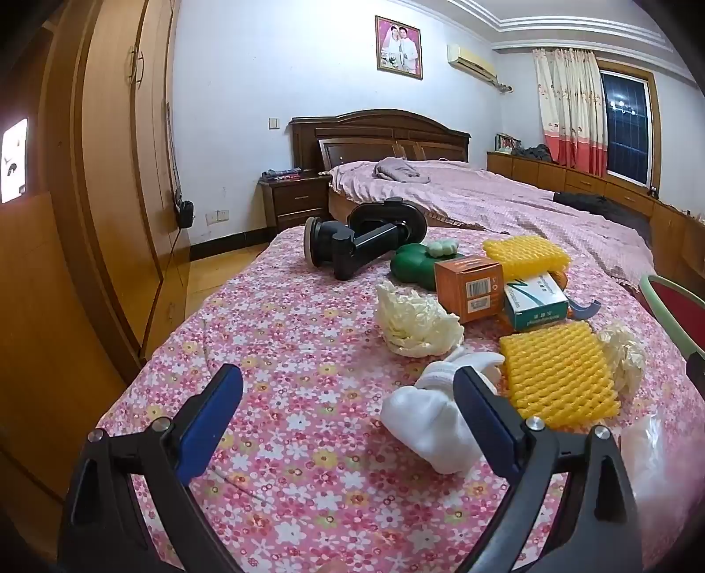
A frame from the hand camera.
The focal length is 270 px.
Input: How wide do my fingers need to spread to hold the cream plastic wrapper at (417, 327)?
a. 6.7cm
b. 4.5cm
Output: b
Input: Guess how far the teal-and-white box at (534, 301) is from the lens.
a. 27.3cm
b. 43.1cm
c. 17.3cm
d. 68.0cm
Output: c
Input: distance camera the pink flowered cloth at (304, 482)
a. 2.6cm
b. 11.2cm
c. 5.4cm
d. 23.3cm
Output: b
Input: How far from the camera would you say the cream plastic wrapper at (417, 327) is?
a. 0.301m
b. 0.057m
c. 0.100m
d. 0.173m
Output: d
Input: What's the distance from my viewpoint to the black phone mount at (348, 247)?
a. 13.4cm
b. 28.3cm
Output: b
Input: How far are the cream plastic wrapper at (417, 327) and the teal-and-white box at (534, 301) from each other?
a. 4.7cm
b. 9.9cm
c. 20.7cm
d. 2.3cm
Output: b
